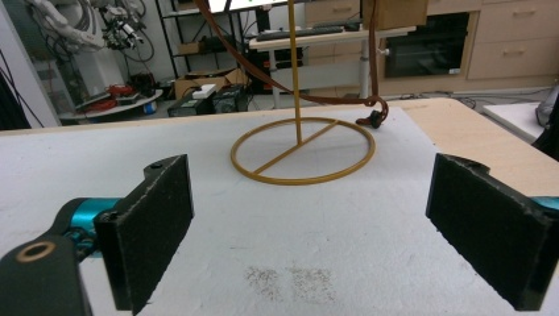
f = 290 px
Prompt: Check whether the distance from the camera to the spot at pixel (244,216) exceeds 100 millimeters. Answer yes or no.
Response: Yes

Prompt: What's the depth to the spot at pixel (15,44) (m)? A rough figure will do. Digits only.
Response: 1.76

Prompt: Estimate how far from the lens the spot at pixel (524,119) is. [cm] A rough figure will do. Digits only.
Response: 171

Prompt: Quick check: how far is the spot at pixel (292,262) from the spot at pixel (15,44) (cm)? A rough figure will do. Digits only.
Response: 240

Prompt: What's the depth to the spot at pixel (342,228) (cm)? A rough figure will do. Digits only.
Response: 20

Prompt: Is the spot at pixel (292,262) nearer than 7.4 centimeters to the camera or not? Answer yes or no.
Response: No

